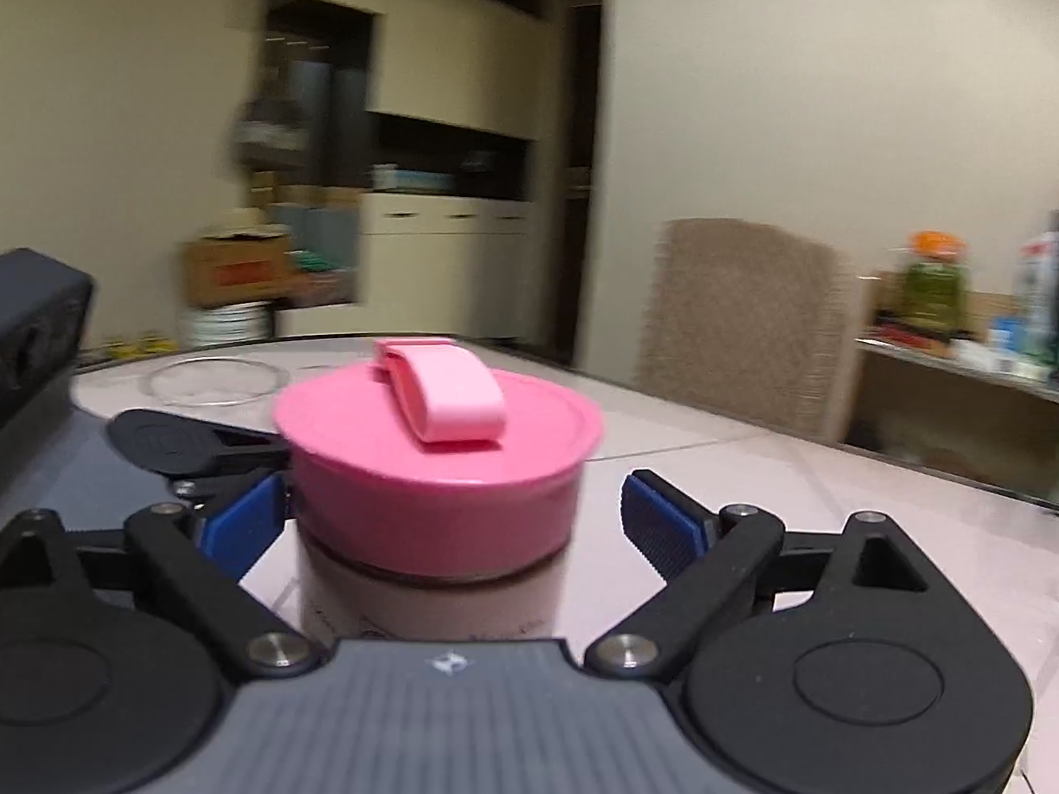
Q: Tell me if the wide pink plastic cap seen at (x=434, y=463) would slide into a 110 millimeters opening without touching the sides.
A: yes
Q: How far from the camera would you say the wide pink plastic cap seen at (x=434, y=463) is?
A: roughly 13.5 centimeters
